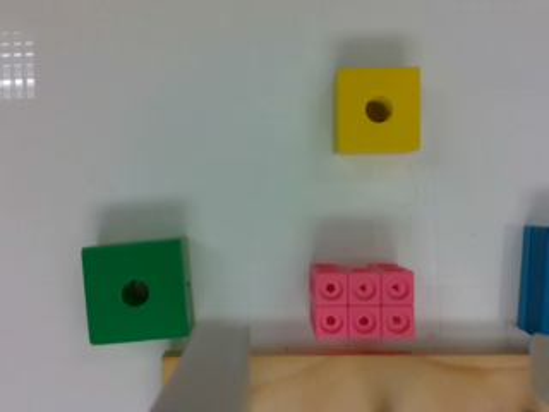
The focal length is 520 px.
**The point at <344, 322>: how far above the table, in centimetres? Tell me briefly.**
It's 3.6 cm up.

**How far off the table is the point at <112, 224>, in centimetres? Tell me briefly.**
It's 0.0 cm up.

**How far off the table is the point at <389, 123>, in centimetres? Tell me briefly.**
Its height is 2.8 cm.

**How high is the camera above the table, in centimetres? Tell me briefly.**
It's 34.6 cm up.

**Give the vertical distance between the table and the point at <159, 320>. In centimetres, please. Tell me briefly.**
Its height is 2.8 cm.

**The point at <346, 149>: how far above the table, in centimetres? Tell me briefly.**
It's 2.6 cm up.

